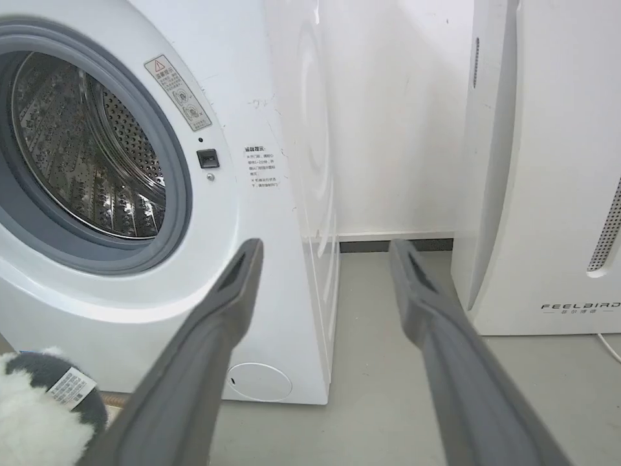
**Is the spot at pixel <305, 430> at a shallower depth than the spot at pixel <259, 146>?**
no

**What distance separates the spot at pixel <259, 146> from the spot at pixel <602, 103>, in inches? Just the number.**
18

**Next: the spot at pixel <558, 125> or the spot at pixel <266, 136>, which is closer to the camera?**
spot at pixel <266, 136>

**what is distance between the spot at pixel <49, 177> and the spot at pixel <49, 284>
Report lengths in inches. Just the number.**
7

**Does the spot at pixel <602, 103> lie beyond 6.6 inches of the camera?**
yes

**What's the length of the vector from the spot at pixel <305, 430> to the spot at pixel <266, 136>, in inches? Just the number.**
20

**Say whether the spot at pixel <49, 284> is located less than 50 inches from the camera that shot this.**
yes

